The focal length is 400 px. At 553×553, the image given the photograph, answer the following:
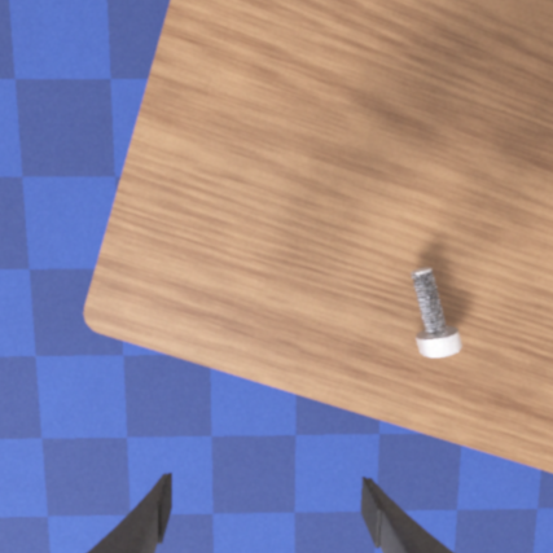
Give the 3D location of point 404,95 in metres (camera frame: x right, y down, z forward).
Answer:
(0.071, -0.102, 0.237)

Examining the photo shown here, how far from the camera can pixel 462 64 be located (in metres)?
0.239

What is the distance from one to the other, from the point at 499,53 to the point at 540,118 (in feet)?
0.143

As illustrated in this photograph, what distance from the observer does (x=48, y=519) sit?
241 mm

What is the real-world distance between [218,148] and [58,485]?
230mm

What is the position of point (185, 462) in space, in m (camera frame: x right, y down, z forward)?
(-0.058, 0.119, 0.246)

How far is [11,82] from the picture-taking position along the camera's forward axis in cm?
21.6

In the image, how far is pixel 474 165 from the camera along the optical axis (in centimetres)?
24.5

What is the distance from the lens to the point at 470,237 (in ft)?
0.816

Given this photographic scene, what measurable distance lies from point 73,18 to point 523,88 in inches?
10.02

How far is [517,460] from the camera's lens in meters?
0.266

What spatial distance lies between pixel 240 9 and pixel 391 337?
0.675ft

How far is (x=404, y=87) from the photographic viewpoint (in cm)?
23.7

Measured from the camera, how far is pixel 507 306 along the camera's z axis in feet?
0.837
